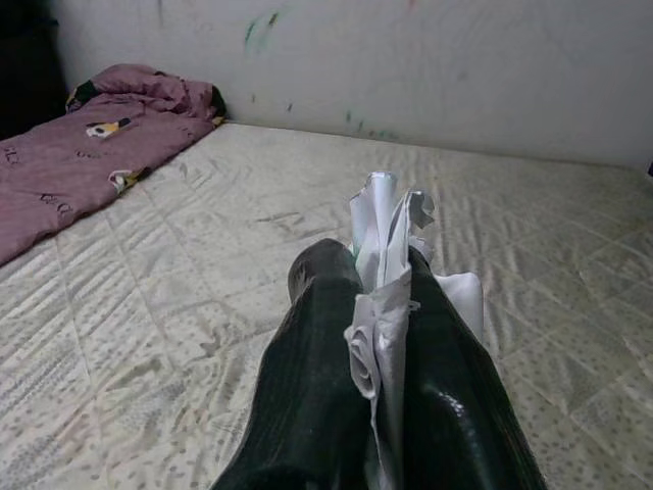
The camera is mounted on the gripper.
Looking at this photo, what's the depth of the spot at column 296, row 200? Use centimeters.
89.5
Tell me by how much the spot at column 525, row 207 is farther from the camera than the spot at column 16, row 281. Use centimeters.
26.4
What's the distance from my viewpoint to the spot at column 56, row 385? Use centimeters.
49.8
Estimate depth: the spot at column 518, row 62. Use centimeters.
105.0
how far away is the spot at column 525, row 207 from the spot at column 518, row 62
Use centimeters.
40.6
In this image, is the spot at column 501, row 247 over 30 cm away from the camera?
Yes
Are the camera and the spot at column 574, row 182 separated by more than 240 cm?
No
